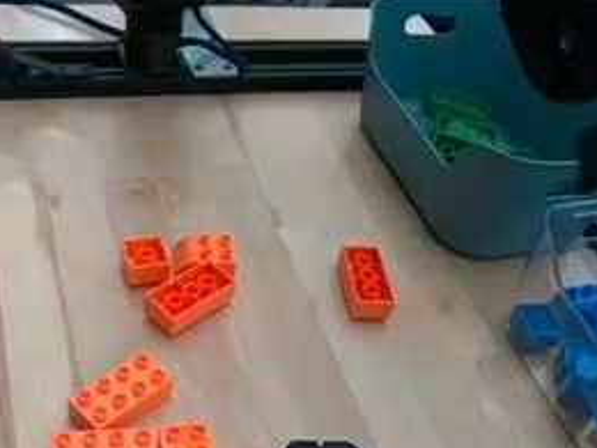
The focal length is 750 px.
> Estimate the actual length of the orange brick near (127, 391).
close to 6.7 cm
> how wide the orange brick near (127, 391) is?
That'd be about 3.8 cm.
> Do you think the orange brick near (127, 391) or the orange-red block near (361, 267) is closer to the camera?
It looks like the orange brick is nearer.
